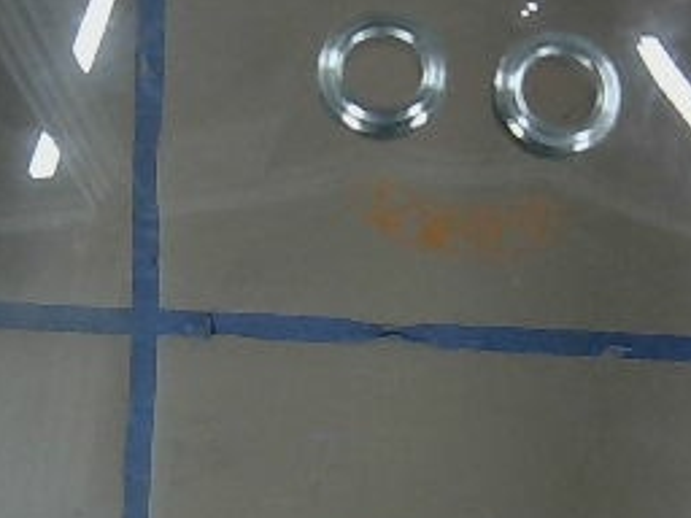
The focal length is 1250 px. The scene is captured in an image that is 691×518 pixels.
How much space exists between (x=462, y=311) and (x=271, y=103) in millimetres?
106

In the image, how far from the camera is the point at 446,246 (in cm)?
46.7

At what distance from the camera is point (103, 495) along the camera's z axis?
1.540ft

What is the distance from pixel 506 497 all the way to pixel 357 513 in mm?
58

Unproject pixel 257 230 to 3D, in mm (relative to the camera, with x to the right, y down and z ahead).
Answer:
(-32, -10, 462)

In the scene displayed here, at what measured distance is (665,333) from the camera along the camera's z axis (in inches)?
18.72

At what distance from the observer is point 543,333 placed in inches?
18.62

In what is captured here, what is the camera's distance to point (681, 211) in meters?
0.469

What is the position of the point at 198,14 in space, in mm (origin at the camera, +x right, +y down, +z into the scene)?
(-50, -82, 427)

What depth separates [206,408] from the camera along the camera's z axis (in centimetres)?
46.8

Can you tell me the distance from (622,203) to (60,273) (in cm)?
20.8

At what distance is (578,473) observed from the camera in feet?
1.575

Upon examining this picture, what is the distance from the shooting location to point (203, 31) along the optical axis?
1.409ft

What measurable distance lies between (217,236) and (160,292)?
3.0 cm

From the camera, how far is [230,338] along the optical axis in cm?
46.6

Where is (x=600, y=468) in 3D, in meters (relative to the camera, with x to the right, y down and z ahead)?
(0.098, 0.081, 0.480)
